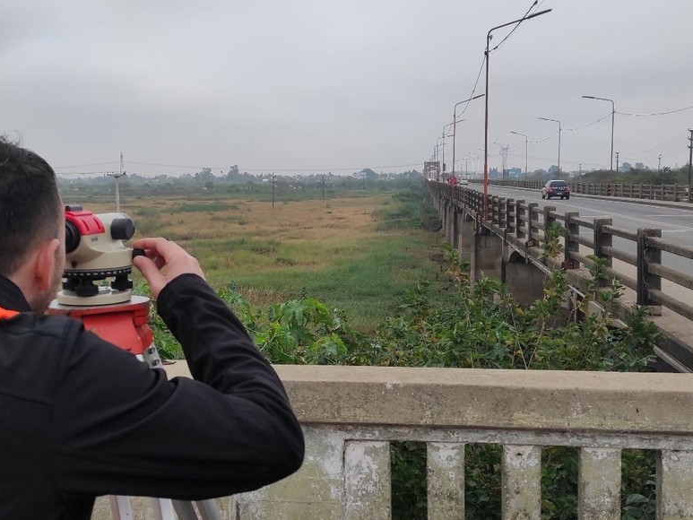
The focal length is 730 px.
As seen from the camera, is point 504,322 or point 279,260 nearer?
point 504,322

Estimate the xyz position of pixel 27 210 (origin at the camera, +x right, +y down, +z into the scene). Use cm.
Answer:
(-51, -8, 117)

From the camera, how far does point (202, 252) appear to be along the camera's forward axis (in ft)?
112

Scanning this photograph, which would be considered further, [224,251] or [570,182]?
[570,182]

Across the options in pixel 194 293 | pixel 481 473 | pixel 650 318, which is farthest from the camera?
pixel 650 318

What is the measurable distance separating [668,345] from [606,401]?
372 centimetres

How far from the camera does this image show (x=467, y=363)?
3.92 m

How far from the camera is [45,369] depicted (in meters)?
1.05

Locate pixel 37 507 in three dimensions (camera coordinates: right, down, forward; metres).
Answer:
(-0.45, 0.36, 1.07)

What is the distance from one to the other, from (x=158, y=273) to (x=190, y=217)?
5579 centimetres

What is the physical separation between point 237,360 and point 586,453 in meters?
1.26

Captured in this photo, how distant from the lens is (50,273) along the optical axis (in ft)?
3.96

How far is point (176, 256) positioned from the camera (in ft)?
4.74

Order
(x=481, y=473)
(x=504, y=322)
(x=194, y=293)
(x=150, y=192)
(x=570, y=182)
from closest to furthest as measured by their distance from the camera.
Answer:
(x=194, y=293), (x=481, y=473), (x=504, y=322), (x=150, y=192), (x=570, y=182)

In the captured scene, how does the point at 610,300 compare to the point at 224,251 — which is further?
the point at 224,251

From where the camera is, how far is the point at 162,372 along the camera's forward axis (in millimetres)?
1179

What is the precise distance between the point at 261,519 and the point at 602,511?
998mm

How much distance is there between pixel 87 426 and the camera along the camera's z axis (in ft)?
3.45

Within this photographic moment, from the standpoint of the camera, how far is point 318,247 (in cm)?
3956

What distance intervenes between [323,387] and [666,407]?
0.99 m

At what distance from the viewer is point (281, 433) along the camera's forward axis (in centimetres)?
119

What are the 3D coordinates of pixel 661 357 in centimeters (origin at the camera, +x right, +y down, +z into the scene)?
(226, 70, 527)

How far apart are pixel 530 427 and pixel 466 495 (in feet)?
1.91
